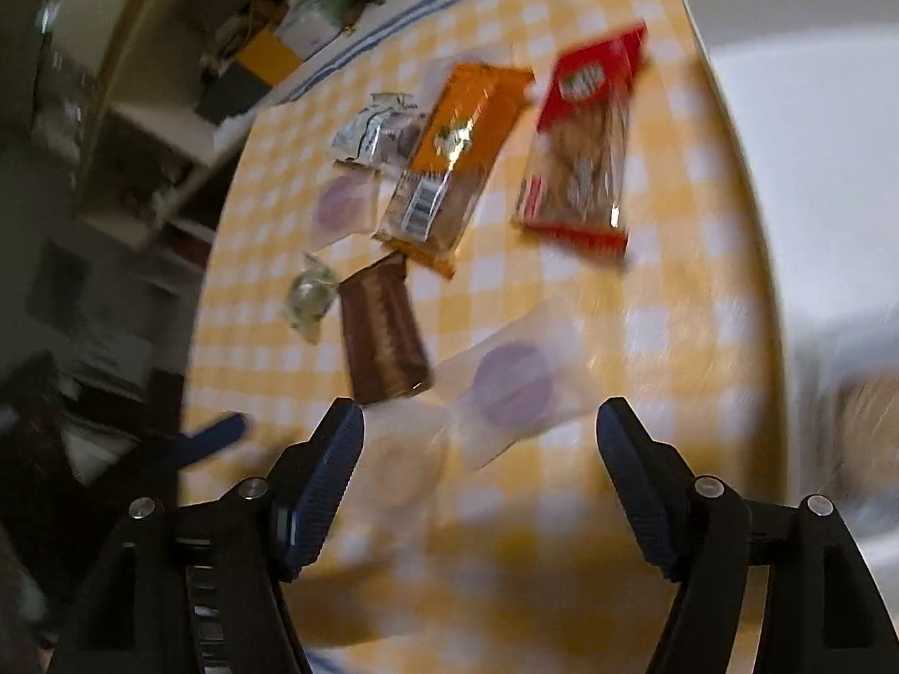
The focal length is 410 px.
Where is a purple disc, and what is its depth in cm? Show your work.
Position in the image: (506, 402)
Endpoints: (512, 342), (512, 429)
Size in the image = 429 − 342 = 87 px
Physical size ≈ 3.8 cm
Depth = focal length × physical size ÷ size in the image = 410 × 3.8 ÷ 87 = 17.9 cm
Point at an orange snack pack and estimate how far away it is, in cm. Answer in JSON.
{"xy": [435, 198], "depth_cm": 20.0}
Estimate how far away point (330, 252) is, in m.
0.270
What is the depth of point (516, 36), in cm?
23.2
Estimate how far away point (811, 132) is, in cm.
12.5
